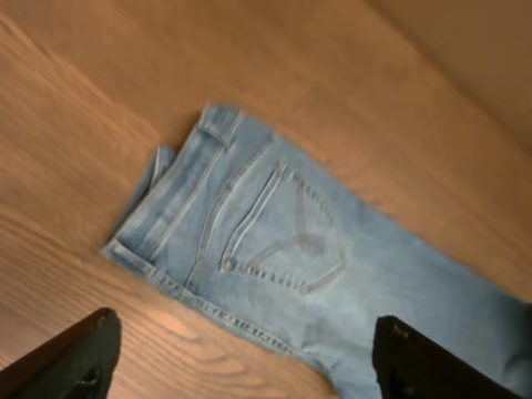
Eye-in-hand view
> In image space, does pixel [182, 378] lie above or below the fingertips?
below
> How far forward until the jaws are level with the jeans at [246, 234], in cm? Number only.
31.3
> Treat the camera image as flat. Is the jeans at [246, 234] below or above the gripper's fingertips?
above
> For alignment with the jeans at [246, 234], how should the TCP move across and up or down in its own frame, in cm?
0.4 to the left, then 16.3 down
